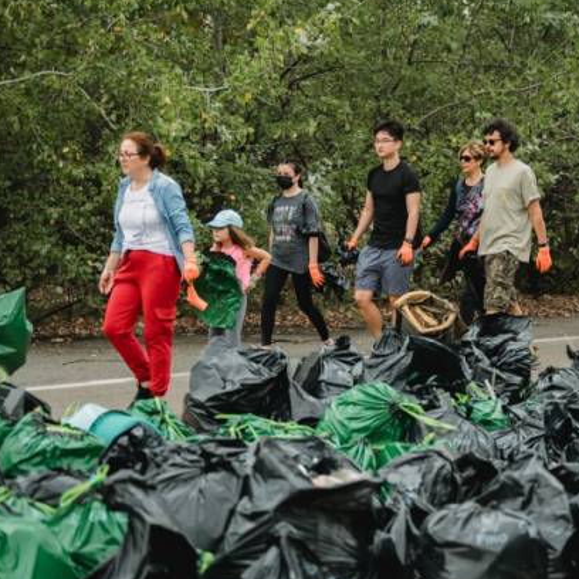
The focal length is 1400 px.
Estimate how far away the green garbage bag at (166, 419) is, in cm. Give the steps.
Endpoints: (135, 400), (187, 440)
True size: about 30.5 cm
Apparent size = sqrt((187 - 135)^2 + (440 - 400)^2) = 66 px
Depth = focal length * true size / apparent size = 1400 * 30.5 / 66 = 647.0 cm
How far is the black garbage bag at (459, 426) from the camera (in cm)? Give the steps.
Endpoints: (427, 406), (488, 459)
True size: about 35.8 cm
Apparent size = sqrt((488 - 427)^2 + (459 - 406)^2) = 81 px
Depth = focal length * true size / apparent size = 1400 * 35.8 / 81 = 618.8 cm
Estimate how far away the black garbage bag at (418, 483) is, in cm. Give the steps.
Endpoints: (380, 479), (459, 479)
True size: about 30.2 cm
Apparent size = 459 - 380 = 79 px
Depth = focal length * true size / apparent size = 1400 * 30.2 / 79 = 535.2 cm
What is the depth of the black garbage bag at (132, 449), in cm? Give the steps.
Endpoints: (108, 473), (161, 434)
True size: about 25.3 cm
Apparent size = sqrt((161 - 108)^2 + (473 - 434)^2) = 66 px
Depth = focal length * true size / apparent size = 1400 * 25.3 / 66 = 536.7 cm
